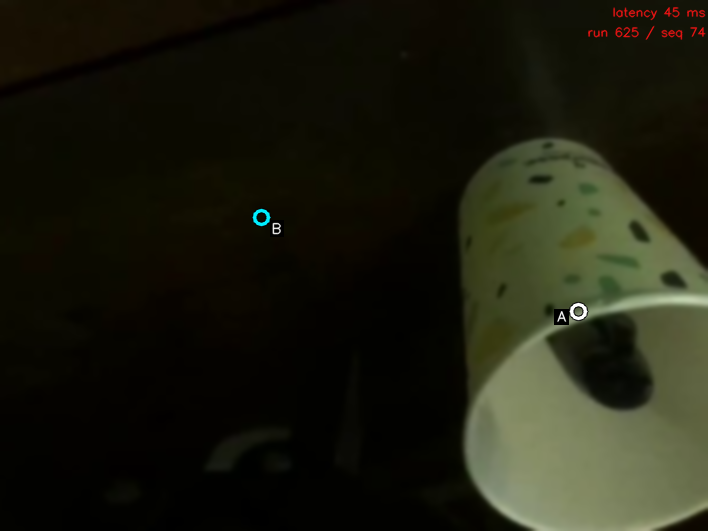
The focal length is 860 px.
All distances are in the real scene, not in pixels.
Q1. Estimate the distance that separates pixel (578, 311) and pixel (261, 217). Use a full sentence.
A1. The real-world distance between pixel (578, 311) and pixel (261, 217) is approximately 13.8 cm.

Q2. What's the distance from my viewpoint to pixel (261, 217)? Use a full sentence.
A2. From the viewpoint of this photo, pixel (261, 217) is 30.3 cm away.

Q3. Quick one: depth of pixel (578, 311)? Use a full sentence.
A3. From the viewpoint of this photo, pixel (578, 311) is 19.7 cm away.

